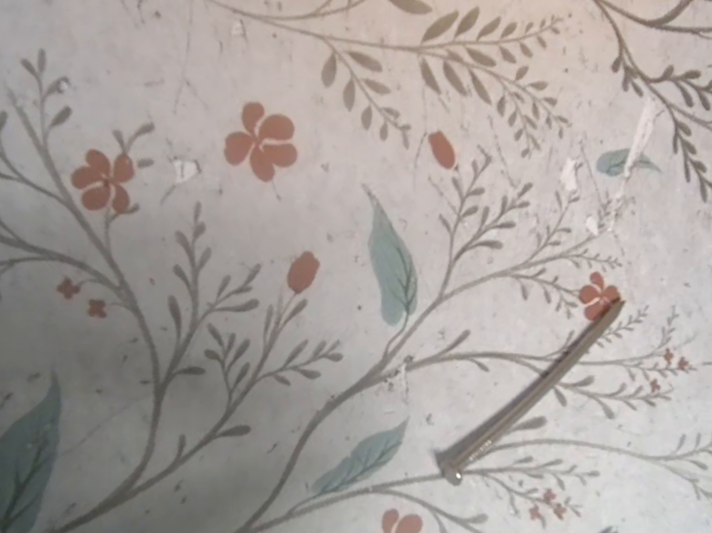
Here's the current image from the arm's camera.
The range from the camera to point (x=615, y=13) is one hundred ninety-four millimetres.
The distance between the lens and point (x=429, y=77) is one hundred sixty-six millimetres.
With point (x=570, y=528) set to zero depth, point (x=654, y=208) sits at twenty-six millimetres.
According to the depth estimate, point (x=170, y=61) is one hundred thirty-nine millimetres from the camera.
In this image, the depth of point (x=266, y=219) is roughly one hundred forty-three millimetres.
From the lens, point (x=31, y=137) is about one hundred twenty-five millimetres away.
